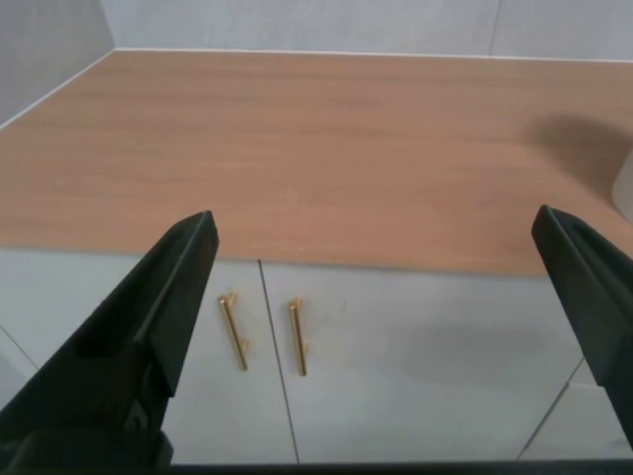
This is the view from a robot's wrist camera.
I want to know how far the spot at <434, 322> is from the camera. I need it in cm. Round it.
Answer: 48 cm.
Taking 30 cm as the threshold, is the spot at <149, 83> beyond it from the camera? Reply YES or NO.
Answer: YES.
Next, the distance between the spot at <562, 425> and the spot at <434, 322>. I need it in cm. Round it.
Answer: 37 cm.
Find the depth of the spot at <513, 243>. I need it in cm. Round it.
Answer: 41 cm.
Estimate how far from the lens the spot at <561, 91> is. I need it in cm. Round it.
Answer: 70 cm.
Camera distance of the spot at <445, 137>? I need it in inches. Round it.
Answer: 23 in.
